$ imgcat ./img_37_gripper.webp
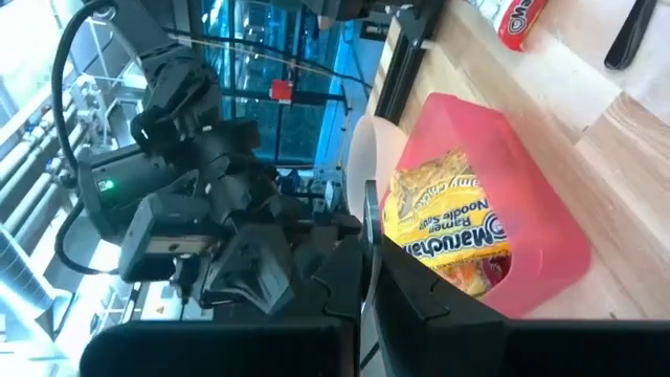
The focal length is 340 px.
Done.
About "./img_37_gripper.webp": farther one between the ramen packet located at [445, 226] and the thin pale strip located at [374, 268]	the ramen packet
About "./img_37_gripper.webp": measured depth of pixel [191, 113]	287 millimeters
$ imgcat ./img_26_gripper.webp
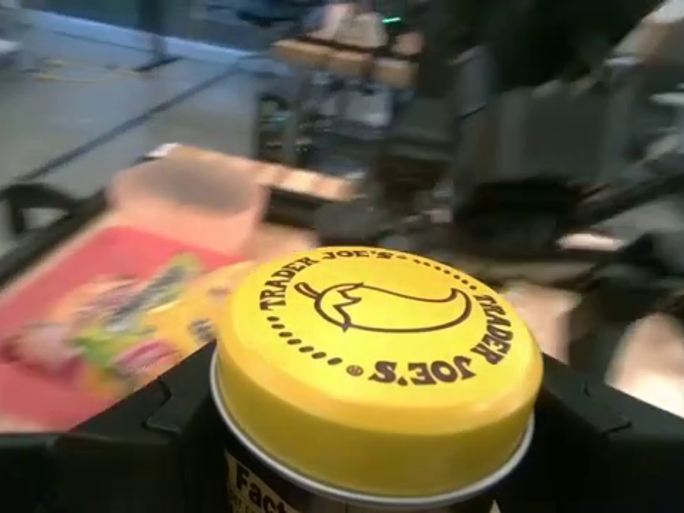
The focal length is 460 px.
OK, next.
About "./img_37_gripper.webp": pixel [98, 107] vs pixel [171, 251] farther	pixel [98, 107]
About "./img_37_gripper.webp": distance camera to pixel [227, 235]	213 millimeters
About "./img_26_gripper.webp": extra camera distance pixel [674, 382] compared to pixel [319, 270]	404 millimeters
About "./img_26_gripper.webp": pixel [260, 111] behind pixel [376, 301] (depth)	2373 millimeters
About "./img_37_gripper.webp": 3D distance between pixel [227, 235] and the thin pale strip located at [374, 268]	147 millimeters
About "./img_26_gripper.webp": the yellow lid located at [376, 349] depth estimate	62 millimeters
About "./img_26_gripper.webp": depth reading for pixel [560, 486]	68 millimeters
